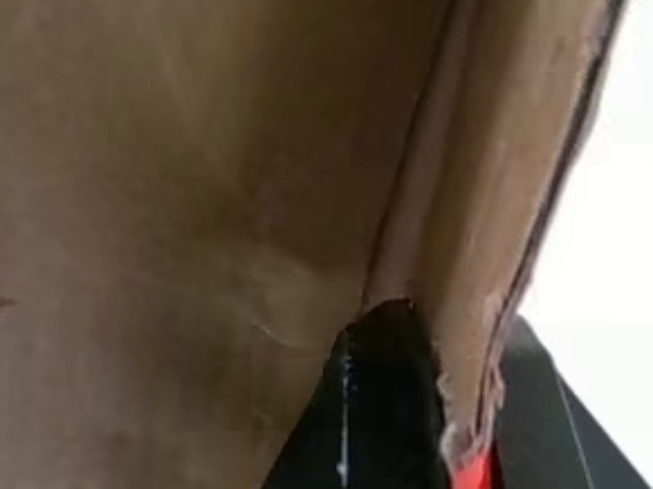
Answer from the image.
- What's the depth to point (456, 23)? (in mm) A rough figure will do. Number only.
= 92
- Point (620, 472) or point (436, 34), farther from camera?
= point (436, 34)
- At what distance from the camera does point (99, 200) appear? (in mm) A rough figure will do. Number only.
= 85
- Distance of point (99, 200) relative to point (371, 146)? (in mm) A rough figure will do. Number only.
= 30
